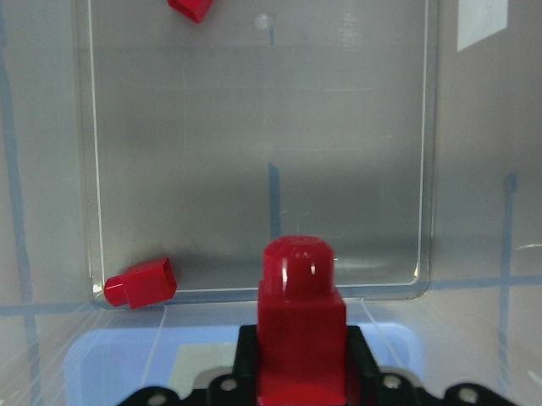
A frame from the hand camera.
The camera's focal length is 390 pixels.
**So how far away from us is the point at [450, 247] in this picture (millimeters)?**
That's 394 mm.

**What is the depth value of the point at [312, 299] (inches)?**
5.8 in or so.

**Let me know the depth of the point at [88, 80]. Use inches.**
13.7 in from the camera.

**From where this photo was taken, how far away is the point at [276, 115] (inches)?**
I'd estimate 14.4 in.

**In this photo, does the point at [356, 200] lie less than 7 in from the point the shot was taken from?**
no

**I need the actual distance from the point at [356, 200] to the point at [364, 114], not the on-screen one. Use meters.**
0.083 m or so.

